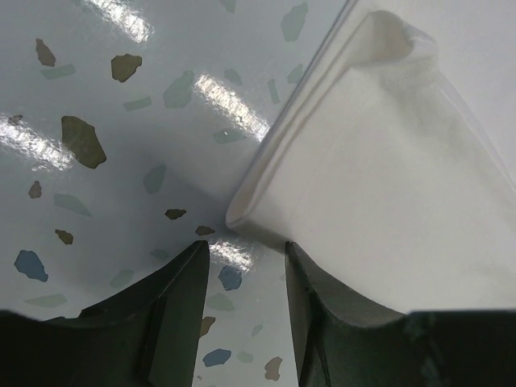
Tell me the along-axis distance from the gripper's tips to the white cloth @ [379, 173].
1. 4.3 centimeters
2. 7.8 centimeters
1.
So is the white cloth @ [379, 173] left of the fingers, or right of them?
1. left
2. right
2.
